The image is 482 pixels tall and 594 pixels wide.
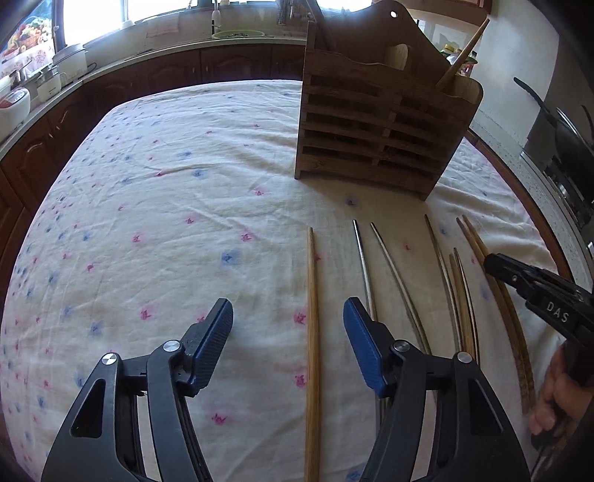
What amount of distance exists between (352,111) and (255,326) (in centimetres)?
16.1

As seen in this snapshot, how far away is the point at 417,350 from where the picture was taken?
71mm

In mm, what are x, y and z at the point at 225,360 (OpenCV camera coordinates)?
(-33, 64, 110)

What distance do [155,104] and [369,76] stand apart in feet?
1.223

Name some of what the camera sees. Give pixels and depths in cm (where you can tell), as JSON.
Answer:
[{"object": "flowered tablecloth", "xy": [149, 230], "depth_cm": 15.4}, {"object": "pan", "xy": [557, 122]}, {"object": "wooden utensil holder", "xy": [375, 137], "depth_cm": 15.9}]

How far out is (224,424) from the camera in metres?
0.089

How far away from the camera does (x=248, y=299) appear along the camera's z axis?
133mm

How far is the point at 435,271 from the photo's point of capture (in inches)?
6.10

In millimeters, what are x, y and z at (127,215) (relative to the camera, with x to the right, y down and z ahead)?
(-135, -23, 161)

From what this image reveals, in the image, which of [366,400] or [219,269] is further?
[219,269]

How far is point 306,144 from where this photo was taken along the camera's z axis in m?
0.173

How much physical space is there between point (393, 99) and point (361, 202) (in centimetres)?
9.3

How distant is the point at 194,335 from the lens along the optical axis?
0.275 feet

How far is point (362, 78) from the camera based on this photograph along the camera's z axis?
0.121 m

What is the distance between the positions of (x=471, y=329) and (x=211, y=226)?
21.7cm

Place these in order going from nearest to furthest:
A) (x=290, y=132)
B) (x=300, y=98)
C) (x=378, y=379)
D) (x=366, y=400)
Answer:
(x=378, y=379)
(x=366, y=400)
(x=290, y=132)
(x=300, y=98)

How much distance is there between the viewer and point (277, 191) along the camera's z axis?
18.7 centimetres

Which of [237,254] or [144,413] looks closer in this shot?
[144,413]
